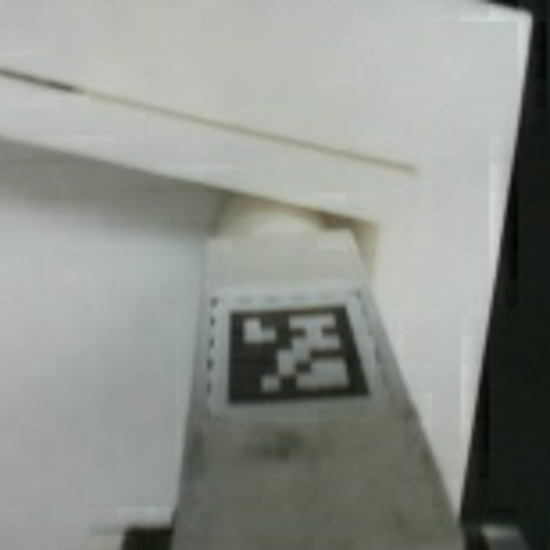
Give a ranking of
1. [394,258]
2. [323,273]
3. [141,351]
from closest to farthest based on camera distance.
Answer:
[323,273], [394,258], [141,351]

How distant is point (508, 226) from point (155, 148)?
0.097 m

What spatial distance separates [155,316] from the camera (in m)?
0.149

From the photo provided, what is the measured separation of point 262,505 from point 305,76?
6.5 cm

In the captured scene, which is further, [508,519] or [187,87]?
[508,519]

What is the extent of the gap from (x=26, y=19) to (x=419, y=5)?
7.8 cm

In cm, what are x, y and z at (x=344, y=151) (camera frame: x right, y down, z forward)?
(1.5, -1.5, 11.9)

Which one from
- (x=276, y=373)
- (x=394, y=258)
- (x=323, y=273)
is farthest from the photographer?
(x=394, y=258)

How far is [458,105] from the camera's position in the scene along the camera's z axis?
11.9 centimetres

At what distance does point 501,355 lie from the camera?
16.1 cm

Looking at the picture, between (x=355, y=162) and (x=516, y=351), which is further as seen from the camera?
(x=516, y=351)

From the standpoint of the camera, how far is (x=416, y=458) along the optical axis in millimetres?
67

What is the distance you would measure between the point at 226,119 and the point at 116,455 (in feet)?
0.229

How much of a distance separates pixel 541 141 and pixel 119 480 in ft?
0.411

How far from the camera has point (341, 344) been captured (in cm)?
8.5

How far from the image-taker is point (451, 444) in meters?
0.132

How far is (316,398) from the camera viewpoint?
0.246 ft

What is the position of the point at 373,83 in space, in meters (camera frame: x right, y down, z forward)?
(0.020, -0.022, 0.117)

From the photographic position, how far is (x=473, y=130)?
0.120 metres

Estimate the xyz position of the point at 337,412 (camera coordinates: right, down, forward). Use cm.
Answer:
(0.8, 1.0, 7.3)

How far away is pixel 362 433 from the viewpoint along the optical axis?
7.0 centimetres

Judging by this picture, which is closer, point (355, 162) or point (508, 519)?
point (355, 162)

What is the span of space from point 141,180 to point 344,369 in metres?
0.080
